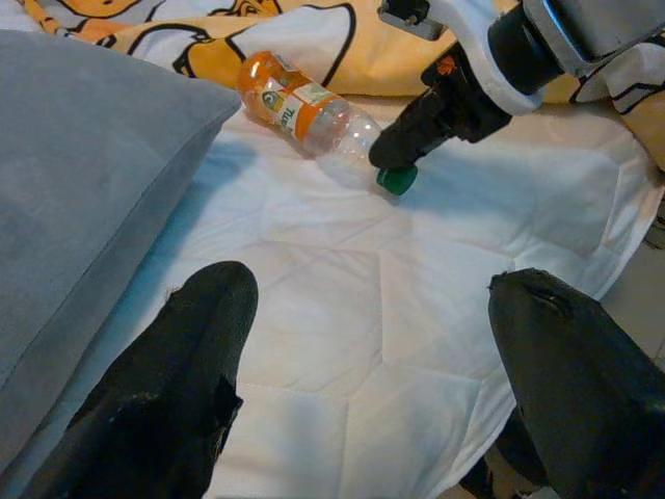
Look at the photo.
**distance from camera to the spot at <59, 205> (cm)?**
20.1 cm.

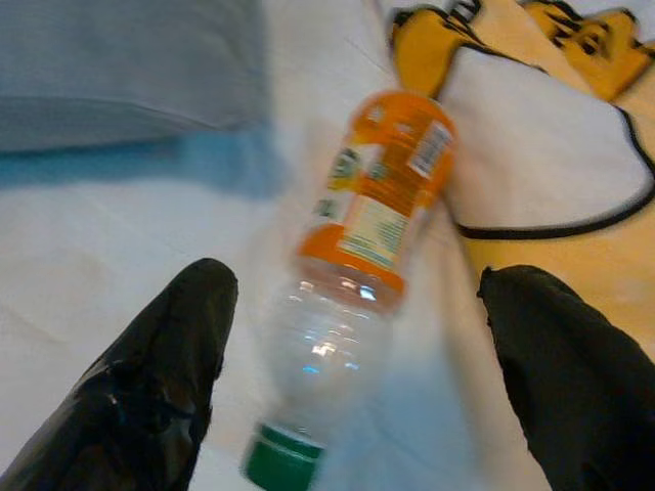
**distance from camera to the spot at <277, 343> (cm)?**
19.1 cm.

